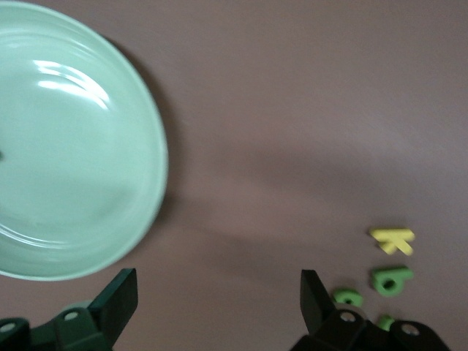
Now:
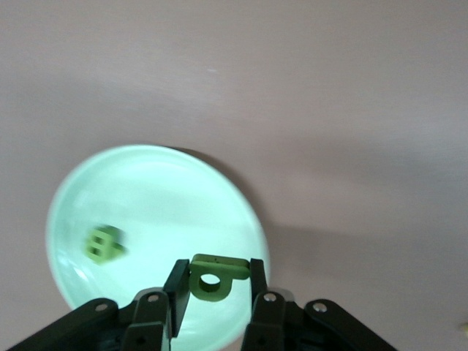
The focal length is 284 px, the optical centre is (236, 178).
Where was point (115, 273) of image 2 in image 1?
out of view
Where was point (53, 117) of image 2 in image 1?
out of view
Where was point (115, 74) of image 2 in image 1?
out of view
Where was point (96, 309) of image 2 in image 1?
on the gripper
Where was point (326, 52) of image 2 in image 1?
out of view
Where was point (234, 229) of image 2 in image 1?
[135, 127]
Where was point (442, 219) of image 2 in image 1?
[353, 120]
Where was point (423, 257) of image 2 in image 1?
[335, 162]
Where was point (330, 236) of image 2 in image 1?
[242, 138]
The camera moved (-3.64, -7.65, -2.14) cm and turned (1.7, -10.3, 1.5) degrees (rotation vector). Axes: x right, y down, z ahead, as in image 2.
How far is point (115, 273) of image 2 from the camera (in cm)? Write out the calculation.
Same point in image 1: out of view, so can't triangulate
Estimated depth ~ 28.0 cm
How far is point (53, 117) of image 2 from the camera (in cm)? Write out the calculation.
Same point in image 1: out of view, so can't triangulate
Estimated depth ~ 26.3 cm
